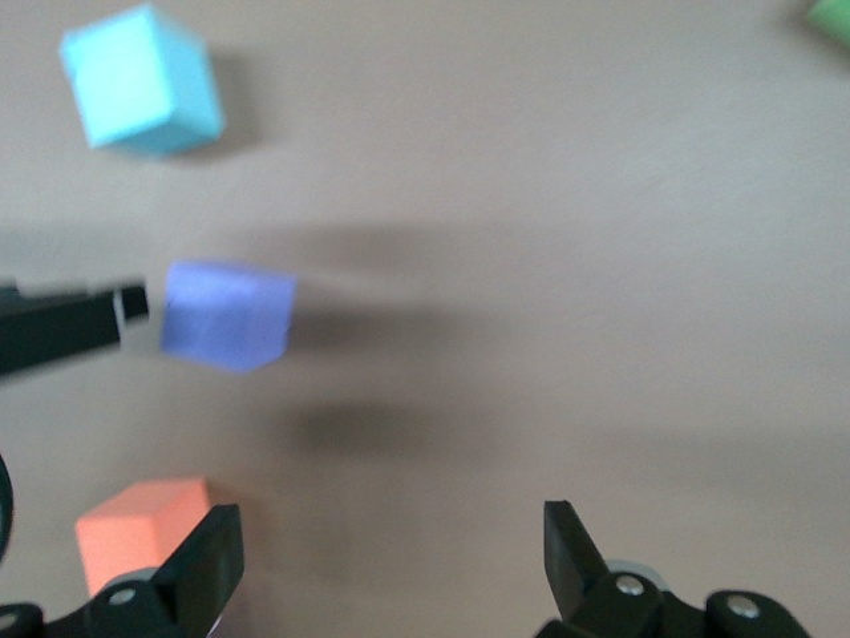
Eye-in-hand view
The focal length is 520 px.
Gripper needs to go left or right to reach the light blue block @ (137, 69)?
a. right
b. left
b.
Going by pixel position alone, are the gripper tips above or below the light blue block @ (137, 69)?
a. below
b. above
a.
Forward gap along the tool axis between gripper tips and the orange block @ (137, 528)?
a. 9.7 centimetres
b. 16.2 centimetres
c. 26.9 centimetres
b.
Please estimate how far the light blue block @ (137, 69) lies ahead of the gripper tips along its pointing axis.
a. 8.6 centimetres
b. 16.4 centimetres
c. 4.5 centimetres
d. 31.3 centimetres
b.
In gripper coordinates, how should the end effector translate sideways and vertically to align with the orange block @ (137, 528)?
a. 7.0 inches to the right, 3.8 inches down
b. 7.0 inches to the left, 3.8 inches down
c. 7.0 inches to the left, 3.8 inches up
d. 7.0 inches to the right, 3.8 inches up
b.
